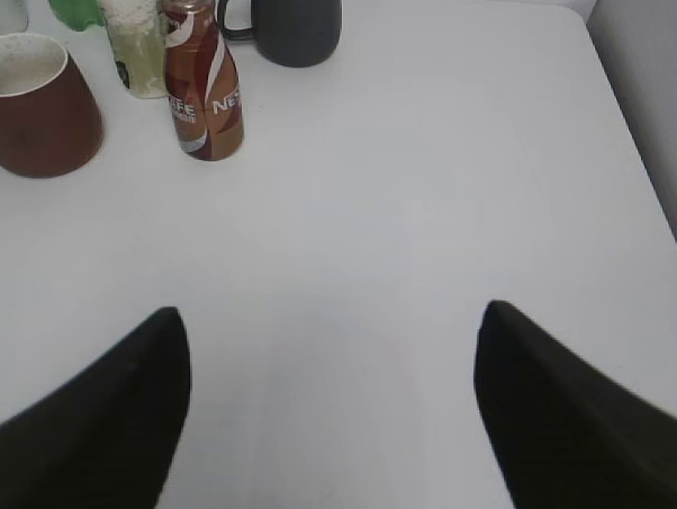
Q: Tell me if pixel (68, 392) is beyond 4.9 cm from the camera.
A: yep
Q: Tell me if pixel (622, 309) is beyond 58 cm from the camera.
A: nope
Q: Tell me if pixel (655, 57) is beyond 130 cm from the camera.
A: nope
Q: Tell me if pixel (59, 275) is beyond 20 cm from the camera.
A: yep
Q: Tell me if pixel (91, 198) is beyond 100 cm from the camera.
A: nope
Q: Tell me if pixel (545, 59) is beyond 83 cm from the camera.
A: nope
